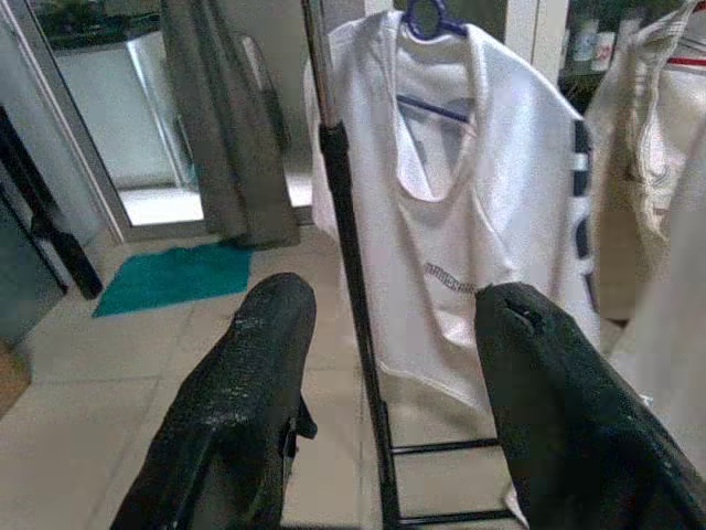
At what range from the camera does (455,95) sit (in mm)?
424

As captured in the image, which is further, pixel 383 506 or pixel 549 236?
pixel 383 506

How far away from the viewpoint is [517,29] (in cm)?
93.7

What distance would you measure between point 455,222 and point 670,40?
0.318 m

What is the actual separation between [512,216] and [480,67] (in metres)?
0.135

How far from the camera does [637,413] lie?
0.061 m

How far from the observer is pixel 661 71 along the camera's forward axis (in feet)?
1.709

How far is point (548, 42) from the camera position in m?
0.955

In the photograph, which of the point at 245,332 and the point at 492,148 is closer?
the point at 245,332

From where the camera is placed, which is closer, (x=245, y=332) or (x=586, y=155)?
(x=245, y=332)

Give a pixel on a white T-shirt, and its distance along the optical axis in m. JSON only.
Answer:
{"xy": [464, 220], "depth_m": 0.452}

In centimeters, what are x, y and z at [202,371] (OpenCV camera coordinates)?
(-2.3, 1.6, 6.8)

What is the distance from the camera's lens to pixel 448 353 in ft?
1.984

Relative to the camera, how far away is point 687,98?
1.708ft

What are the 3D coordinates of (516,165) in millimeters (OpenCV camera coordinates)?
(142, -88, 403)

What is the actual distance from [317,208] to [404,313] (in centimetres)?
18.9

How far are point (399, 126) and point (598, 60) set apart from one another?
833 millimetres

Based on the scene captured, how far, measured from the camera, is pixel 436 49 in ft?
1.363

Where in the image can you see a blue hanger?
(431, 19)
